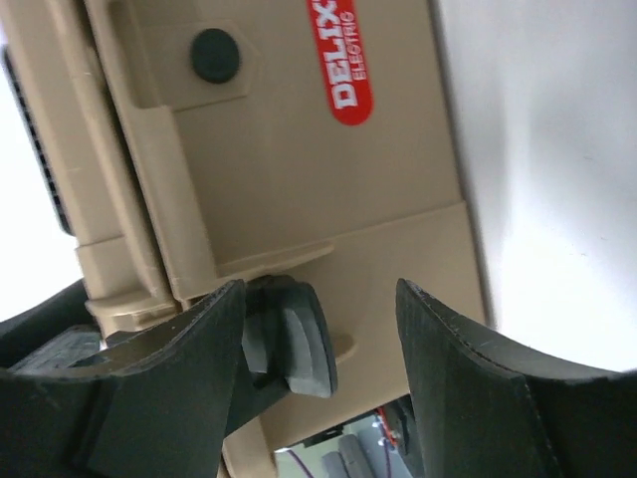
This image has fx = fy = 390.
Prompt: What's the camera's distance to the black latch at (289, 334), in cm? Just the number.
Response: 16.6

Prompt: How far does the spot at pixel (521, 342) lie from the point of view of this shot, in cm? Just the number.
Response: 21.5

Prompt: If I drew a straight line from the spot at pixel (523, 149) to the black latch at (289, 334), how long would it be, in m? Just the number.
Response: 0.134

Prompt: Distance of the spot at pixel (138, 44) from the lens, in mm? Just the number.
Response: 175

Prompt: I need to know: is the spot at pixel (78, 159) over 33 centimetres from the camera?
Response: Nope.

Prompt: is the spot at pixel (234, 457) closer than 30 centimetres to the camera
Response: Yep.

